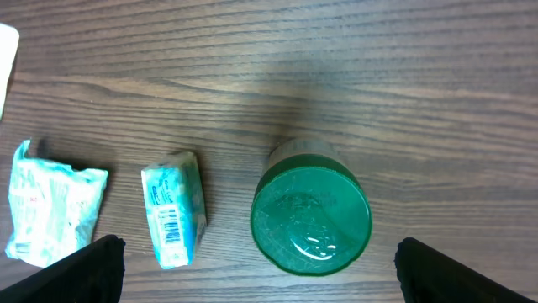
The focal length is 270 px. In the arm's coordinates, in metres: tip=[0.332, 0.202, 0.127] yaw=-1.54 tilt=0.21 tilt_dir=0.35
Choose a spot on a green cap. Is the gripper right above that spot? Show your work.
Green cap: at (311, 215)
Going straight down, the gripper lands at: (273, 197)
Offset right in the picture ≈ 0.020 m
Offset up in the picture ≈ -0.008 m
Picture right, in the arm's axes = (cos(yaw), sin(yaw)) = (cos(-1.54), sin(-1.54)) = (0.031, -1.000)
Picture up, in the arm's axes = (-sin(yaw), cos(yaw)) = (1.000, 0.031)
Move = offset right × picture right + offset up × picture up = 0.020 × (0.031, -1.000) + (-0.008) × (1.000, 0.031) = (-0.007, -0.020) m
New position = tip + move = (0.332, 0.202) + (-0.007, -0.020) = (0.325, 0.182) m
Length of the move = √((-0.007)² + (-0.020)²) = 0.021 m
Lined up (within 0.02 m)? 0.021 ≥ 0.02, so no
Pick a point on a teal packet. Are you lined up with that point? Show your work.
Teal packet: at (171, 177)
Going straight down, the gripper lands at: (273, 197)
Offset right in the picture ≈ -0.071 m
Offset up in the picture ≈ -0.004 m
Picture right, in the arm's axes = (cos(yaw), sin(yaw)) = (cos(-1.54), sin(-1.54)) = (0.031, -1.000)
Picture up, in the arm's axes = (-sin(yaw), cos(yaw)) = (1.000, 0.031)
Move = offset right × picture right + offset up × picture up = -0.071 × (0.031, -1.000) + (-0.004) × (1.000, 0.031) = (-0.006, 0.071) m
New position = tip + move = (0.332, 0.202) + (-0.006, 0.071) = (0.326, 0.273) m
Length of the move = √((-0.006)² + 0.071²) = 0.071 m
Lined up (within 0.02 m)? 0.071 ≥ 0.02, so no
